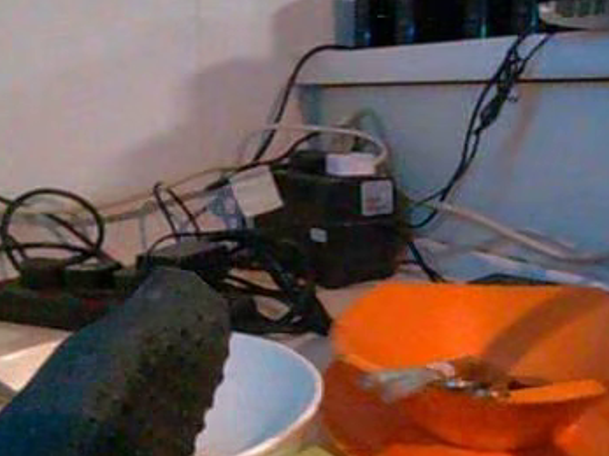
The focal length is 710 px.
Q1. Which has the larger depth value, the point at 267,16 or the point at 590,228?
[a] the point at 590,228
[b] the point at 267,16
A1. b

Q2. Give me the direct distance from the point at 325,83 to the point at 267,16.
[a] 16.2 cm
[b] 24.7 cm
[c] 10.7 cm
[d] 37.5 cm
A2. c

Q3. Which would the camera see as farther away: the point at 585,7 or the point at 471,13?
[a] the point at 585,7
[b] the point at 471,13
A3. b

